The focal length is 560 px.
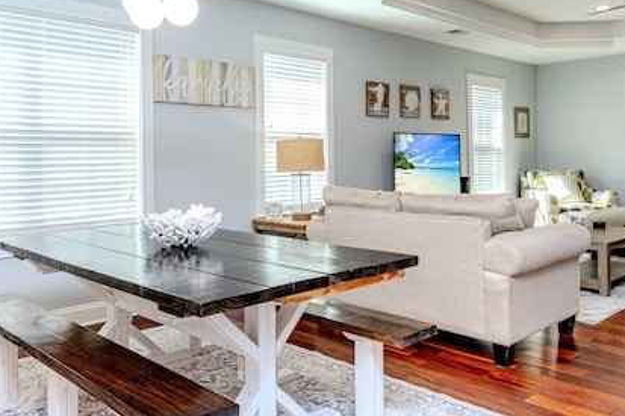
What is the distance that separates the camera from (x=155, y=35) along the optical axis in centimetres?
396

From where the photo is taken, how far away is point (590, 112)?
757 cm

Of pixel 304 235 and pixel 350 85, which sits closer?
pixel 304 235

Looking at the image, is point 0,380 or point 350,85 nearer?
point 0,380

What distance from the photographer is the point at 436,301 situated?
10.1ft

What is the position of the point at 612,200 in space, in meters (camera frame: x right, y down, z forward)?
(3.71, -0.10, 6.99)

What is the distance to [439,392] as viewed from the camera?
2.61 metres

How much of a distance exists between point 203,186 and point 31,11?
1.64m

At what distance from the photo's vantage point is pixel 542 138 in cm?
808

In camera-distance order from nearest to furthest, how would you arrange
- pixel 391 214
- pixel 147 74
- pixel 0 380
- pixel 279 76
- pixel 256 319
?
pixel 256 319, pixel 0 380, pixel 391 214, pixel 147 74, pixel 279 76

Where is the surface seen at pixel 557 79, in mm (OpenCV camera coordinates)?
(3440, -1809, 7847)

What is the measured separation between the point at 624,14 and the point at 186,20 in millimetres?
5640

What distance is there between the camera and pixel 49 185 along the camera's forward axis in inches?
141

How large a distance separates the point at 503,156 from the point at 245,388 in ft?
20.4

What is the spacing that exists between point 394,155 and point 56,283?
350 centimetres

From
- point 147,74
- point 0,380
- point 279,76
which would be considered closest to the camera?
point 0,380

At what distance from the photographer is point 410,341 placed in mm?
2132

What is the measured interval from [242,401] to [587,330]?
2.41 metres

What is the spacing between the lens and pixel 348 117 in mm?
5422

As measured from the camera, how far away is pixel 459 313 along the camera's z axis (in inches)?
117

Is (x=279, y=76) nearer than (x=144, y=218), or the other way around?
(x=144, y=218)

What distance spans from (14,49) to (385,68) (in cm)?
356

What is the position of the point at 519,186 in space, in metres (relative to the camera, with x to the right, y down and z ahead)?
(2.87, -0.30, 7.81)
